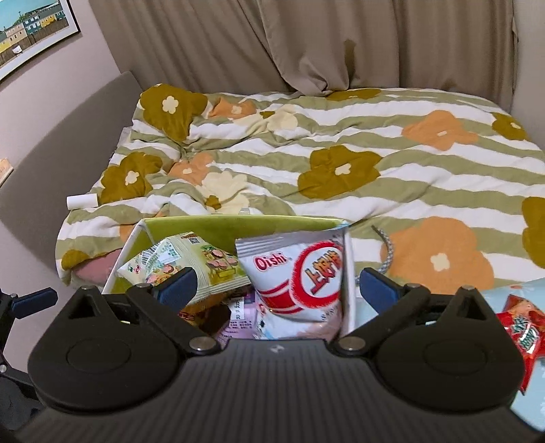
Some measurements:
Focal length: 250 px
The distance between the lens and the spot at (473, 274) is 41.8 cm.
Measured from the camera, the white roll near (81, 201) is 74.8 cm away.
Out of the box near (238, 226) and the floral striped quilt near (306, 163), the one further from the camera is the floral striped quilt.
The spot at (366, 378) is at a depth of 4.4 cm.
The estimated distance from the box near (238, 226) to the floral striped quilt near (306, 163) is 55.5 cm.
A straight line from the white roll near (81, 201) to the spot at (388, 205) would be 101.6 cm long.
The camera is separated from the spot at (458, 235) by 48.9 cm.
